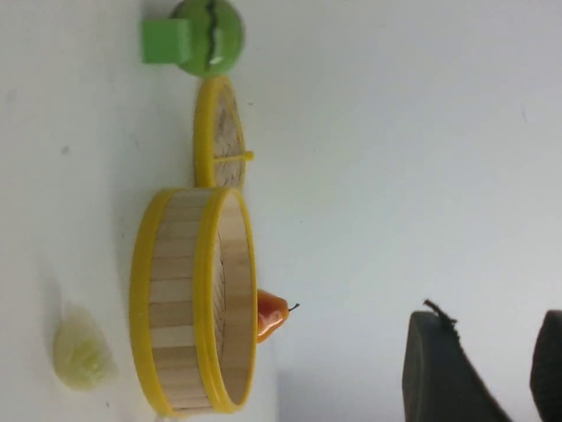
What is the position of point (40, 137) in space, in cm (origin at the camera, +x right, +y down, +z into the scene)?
(-13.5, -4.1, 30.0)

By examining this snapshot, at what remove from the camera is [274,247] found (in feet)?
2.985

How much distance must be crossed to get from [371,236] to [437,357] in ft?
2.601

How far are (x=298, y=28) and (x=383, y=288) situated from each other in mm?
457

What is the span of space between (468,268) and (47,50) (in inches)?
29.91

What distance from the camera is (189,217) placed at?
0.470 meters

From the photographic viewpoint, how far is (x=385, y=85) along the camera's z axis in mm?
766

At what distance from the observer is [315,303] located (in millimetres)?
955

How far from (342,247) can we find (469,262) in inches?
8.36

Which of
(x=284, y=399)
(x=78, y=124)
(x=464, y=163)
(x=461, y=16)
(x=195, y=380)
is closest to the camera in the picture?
(x=78, y=124)

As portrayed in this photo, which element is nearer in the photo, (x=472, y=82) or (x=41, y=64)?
(x=41, y=64)

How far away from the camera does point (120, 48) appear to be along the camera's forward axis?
1.335 feet

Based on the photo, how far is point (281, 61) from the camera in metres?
0.763

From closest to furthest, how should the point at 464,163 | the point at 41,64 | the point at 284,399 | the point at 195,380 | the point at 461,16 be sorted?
the point at 41,64
the point at 195,380
the point at 461,16
the point at 464,163
the point at 284,399

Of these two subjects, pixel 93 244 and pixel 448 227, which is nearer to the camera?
pixel 93 244

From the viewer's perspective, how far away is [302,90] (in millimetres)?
781

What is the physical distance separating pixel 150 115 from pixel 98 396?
0.804ft

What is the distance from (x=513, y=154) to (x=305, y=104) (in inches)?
12.60

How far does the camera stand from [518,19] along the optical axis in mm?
712

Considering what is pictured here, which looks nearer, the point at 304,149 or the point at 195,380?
the point at 195,380

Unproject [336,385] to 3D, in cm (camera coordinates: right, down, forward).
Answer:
(11.0, 34.3, 103.5)

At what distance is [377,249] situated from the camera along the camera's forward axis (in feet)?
2.909

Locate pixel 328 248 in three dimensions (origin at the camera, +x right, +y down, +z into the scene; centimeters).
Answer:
(8.1, 6.5, 89.9)
